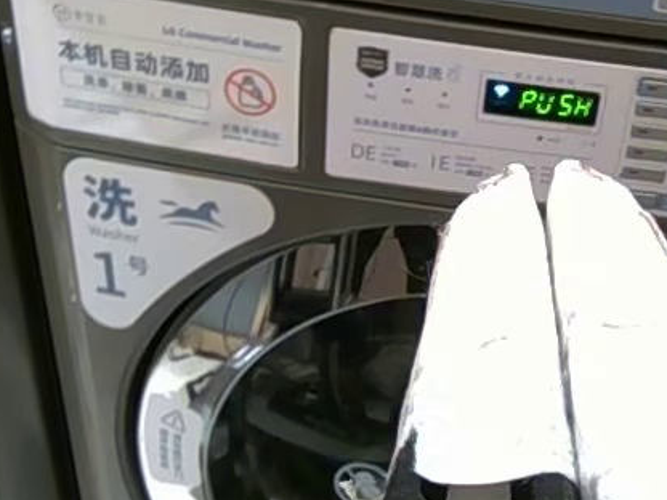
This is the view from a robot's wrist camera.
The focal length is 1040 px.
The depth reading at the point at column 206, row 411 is 864 mm.
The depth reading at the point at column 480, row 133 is 659 mm.
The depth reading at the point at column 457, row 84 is 640 mm.
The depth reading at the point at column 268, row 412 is 860 mm.
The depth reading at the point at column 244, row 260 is 763 mm.
